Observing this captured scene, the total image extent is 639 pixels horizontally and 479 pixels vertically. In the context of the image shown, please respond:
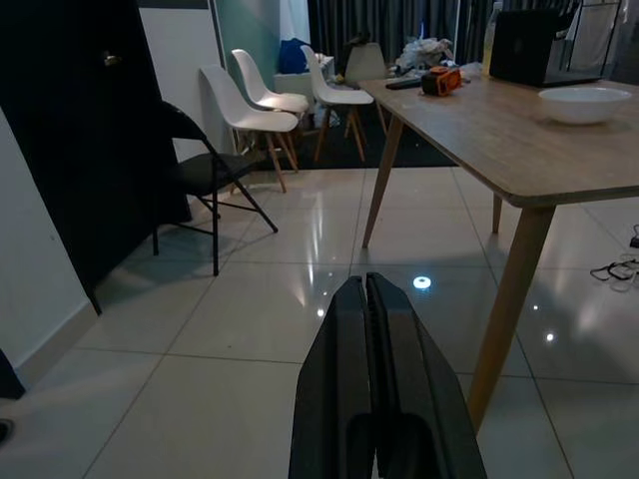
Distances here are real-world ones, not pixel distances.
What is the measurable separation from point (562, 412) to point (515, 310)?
444 millimetres

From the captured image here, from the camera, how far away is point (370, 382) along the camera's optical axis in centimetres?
7.1

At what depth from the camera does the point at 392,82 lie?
50.96 inches

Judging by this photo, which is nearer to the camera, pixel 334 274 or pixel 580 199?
pixel 580 199

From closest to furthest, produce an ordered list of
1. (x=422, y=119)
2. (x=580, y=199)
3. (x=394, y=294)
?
1. (x=394, y=294)
2. (x=580, y=199)
3. (x=422, y=119)

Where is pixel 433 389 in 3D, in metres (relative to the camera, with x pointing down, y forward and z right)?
(0.026, 0.069, 0.019)

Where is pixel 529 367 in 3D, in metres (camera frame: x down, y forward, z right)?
(0.330, 1.026, 0.519)

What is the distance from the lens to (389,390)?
0.071 m

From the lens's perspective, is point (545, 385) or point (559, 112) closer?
point (559, 112)

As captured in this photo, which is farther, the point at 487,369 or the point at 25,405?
the point at 25,405

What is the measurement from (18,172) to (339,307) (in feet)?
4.134

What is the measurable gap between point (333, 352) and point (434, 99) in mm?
1019

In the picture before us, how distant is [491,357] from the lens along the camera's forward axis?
0.693 meters

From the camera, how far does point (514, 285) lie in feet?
2.076

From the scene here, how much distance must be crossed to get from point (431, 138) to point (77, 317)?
3.781ft

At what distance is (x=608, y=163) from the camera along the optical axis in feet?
1.854

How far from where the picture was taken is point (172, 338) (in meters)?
1.221

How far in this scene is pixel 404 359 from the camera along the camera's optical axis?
0.244 feet

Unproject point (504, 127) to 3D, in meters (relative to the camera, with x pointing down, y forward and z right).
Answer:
(-0.194, 0.740, 0.330)

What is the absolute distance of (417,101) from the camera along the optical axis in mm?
999

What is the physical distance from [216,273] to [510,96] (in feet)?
3.574

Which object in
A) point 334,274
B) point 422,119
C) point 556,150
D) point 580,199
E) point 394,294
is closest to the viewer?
point 394,294

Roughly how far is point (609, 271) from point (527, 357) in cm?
53.5
